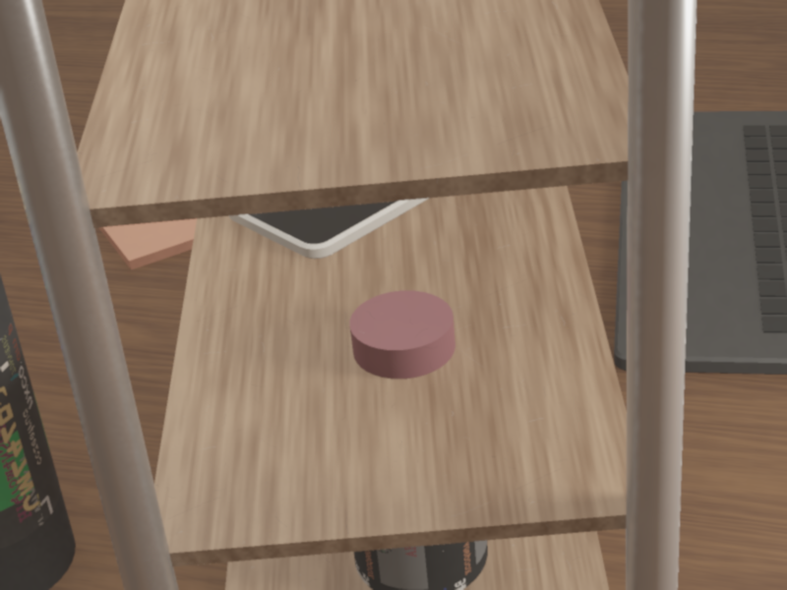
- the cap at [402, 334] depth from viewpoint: 62 centimetres
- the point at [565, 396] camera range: 60 centimetres
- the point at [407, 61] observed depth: 53 centimetres
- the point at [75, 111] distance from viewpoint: 123 centimetres
